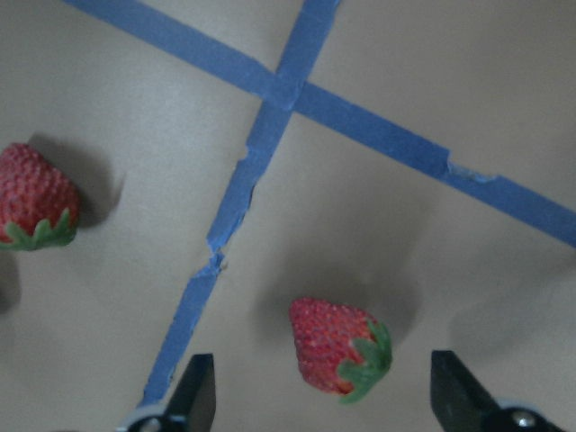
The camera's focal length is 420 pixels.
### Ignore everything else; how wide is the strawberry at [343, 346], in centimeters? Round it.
It's about 4 centimeters across.

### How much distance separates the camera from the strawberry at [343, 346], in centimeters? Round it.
Somewhere near 13 centimeters.

